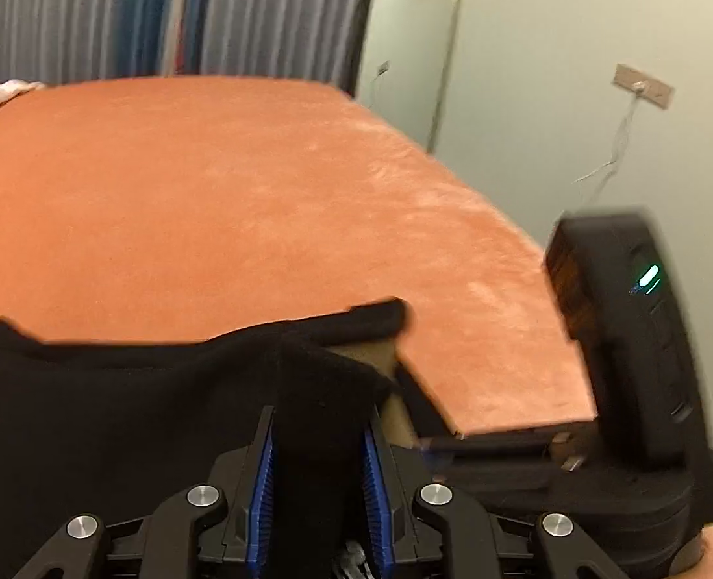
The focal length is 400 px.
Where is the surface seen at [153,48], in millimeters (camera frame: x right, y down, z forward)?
(-907, -1158, 1469)

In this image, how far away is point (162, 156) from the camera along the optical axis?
0.584m

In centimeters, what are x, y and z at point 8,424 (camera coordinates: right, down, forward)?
(-22.5, 8.4, 17.9)

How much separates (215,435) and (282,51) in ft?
6.431

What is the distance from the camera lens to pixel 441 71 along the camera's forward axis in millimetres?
2056

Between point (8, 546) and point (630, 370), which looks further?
point (8, 546)

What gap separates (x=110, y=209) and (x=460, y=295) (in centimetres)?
43.1

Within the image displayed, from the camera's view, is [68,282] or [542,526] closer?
[542,526]

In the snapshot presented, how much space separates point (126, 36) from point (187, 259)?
1769 mm

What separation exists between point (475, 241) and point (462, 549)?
55.3 cm

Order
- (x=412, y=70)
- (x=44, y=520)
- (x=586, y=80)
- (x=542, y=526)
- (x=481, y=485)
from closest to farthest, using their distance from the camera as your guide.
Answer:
(x=542, y=526) → (x=481, y=485) → (x=44, y=520) → (x=586, y=80) → (x=412, y=70)

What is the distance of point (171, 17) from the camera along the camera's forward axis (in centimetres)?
140.9

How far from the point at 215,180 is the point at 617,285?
0.542 meters

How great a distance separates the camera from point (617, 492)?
0.294ft

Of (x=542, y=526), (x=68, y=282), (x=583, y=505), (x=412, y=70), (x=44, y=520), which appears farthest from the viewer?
(x=412, y=70)

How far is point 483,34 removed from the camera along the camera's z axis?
1.664 metres

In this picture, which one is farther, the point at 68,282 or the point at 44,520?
the point at 68,282

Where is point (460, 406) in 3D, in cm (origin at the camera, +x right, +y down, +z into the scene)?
(8.6, 9.4, 31.4)

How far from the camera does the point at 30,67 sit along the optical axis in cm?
124.8

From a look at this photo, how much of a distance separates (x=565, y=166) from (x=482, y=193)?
0.517 m

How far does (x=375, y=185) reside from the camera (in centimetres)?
65.8

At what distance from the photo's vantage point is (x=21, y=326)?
0.251m

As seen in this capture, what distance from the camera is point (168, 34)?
1454 millimetres
